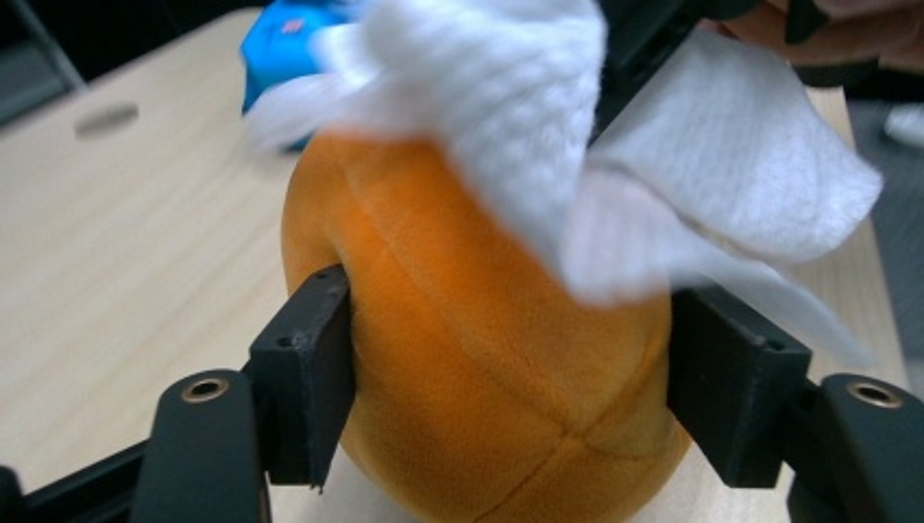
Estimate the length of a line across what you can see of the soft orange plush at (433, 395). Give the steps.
Actual size ≈ 5.0 cm
Opposite edges: (378, 482), (525, 253)
Size in pixels = sqrt((525 - 378)^2 + (482 - 253)^2) = 272 px
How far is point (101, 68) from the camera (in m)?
1.676
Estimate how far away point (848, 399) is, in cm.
6.1
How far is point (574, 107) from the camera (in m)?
0.080
